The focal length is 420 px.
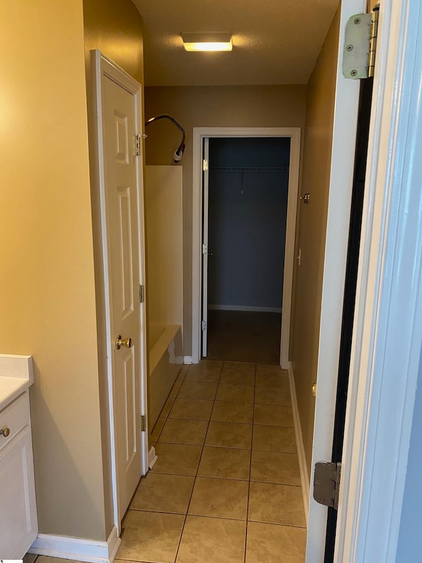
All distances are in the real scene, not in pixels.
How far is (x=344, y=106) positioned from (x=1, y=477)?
167cm

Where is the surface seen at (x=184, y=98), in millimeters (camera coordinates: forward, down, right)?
(3565, -1549, -220)

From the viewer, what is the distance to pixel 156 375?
311 cm

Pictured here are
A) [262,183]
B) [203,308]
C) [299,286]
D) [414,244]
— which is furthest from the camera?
[262,183]

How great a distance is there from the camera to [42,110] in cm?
158

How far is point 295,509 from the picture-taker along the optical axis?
221 centimetres

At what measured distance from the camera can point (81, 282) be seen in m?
1.68

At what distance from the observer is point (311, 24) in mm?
2218

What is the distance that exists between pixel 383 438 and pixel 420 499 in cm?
13

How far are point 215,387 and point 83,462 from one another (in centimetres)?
185

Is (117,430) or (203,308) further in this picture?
(203,308)

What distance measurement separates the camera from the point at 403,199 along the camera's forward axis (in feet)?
1.99

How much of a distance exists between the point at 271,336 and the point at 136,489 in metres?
2.83

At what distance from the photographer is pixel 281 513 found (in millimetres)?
2178

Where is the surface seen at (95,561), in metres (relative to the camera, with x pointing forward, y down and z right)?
(1.86, 1.24, -0.51)

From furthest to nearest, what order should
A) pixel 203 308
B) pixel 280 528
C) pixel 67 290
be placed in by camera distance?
pixel 203 308, pixel 280 528, pixel 67 290

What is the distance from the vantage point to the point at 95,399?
5.80 ft

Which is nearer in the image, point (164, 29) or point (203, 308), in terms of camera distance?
point (164, 29)

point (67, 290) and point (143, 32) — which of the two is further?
point (143, 32)

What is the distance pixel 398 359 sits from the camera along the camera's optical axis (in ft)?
2.10

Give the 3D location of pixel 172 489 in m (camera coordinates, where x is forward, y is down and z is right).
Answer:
(2.34, 1.16, -0.21)

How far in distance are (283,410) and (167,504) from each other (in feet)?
4.20

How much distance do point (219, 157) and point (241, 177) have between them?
0.39 metres
